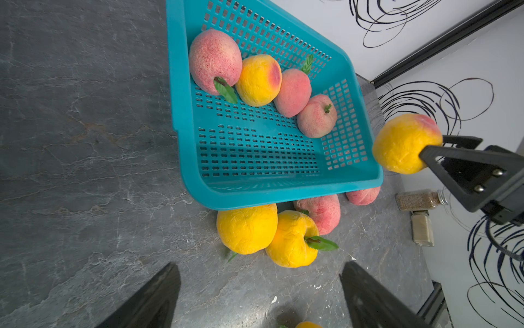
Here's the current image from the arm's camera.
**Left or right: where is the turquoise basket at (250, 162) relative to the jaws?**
left

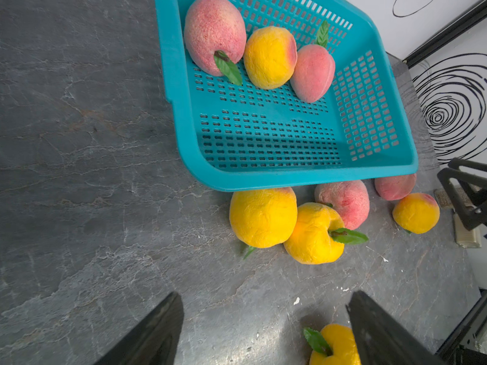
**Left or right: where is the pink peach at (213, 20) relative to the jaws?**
left

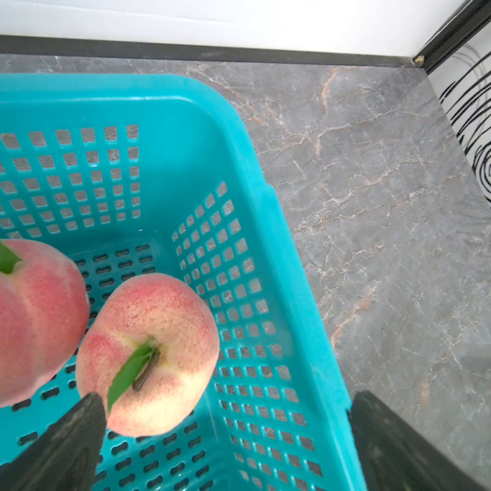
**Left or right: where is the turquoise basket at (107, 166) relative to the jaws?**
left

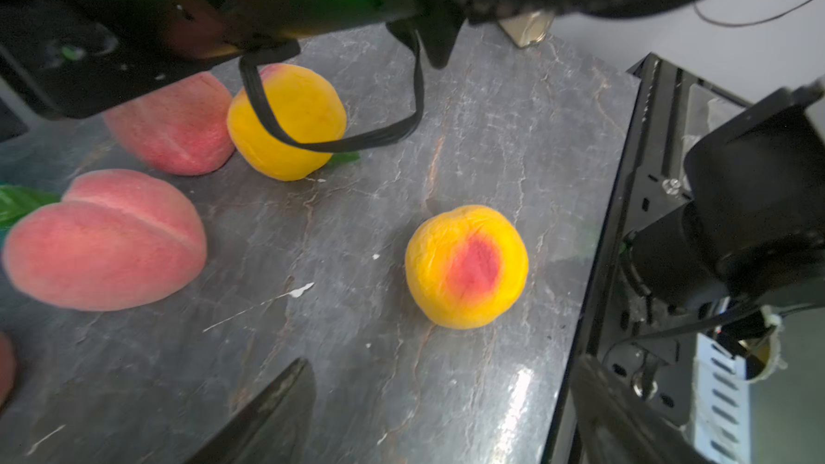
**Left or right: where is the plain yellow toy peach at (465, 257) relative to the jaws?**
right

